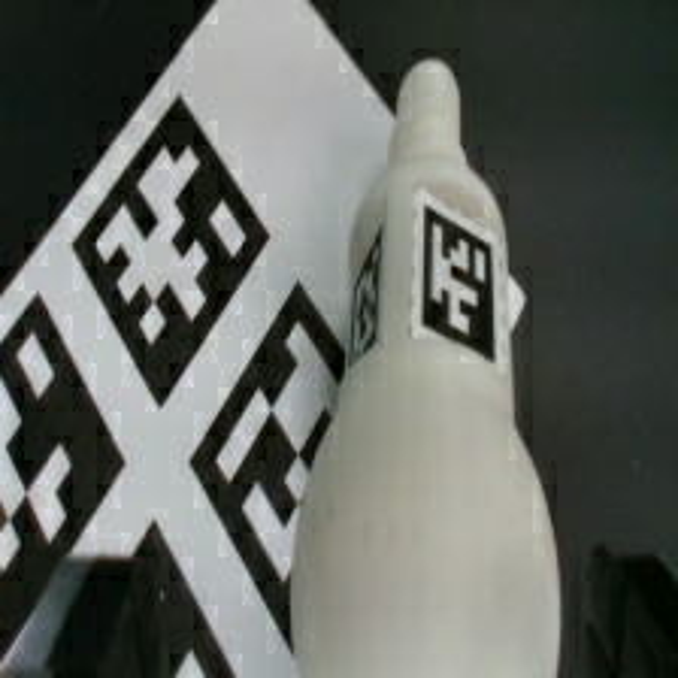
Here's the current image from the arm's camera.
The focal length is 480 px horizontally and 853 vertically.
Which is closer to where the photo was taken from, point (x=143, y=455) or point (x=382, y=319)? Use a full sentence.
Of point (x=143, y=455) and point (x=382, y=319), the one in front from the camera's view is point (x=382, y=319).

Which is closer to where the photo was taken from, point (x=65, y=358) or point (x=482, y=343)? Use a full sentence.
Of point (x=65, y=358) and point (x=482, y=343), the one in front from the camera's view is point (x=482, y=343).

How far is point (x=510, y=482) to point (x=446, y=410)? Use a full sentence.
The Euclidean distance from point (x=510, y=482) to point (x=446, y=410) measures 1.4 centimetres.

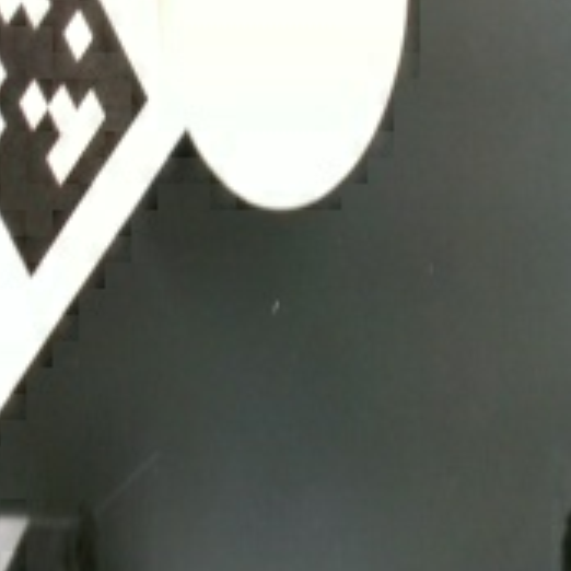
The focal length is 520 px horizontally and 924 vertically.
How far is point (x=221, y=316) to point (x=149, y=569)? Use a full sentence.
The Euclidean distance from point (x=221, y=316) to point (x=149, y=569) measures 5.3 centimetres.

